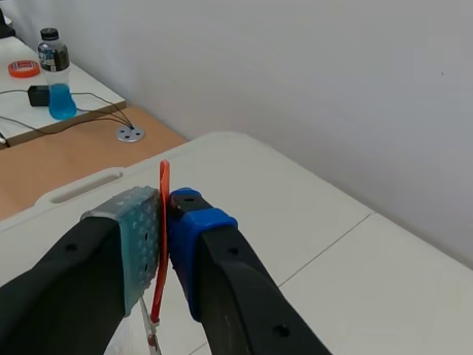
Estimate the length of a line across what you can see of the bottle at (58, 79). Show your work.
Actual size ~ 22.5 cm
Edge pixels: (48, 27), (66, 119)
Size in pixels = sqrt((66 - 48)**2 + (119 - 27)**2) = 94 px
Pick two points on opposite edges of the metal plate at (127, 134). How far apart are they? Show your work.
Actual size ~ 7.0 cm
Edge pixels: (116, 134), (144, 134)
Size in pixels = 144 - 116 = 28 px
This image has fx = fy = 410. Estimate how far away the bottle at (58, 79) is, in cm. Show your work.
Depth = focal length * actual size / size in pixels = 410 * 22.5 / 94 = 98.1 cm
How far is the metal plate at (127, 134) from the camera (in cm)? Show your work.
Depth = focal length * actual size / size in pixels = 410 * 7.0 / 28 = 102.5 cm
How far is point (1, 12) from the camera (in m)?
1.448
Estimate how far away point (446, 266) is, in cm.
47.2
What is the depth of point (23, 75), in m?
1.207
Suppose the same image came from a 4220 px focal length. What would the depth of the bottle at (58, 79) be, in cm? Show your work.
Depth = focal length * actual size / size in pixels = 4220 * 22.5 / 94 = 1010.1 cm
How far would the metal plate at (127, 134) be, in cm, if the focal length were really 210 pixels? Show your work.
Depth = focal length * actual size / size in pixels = 210 * 7.0 / 28 = 52.5 cm
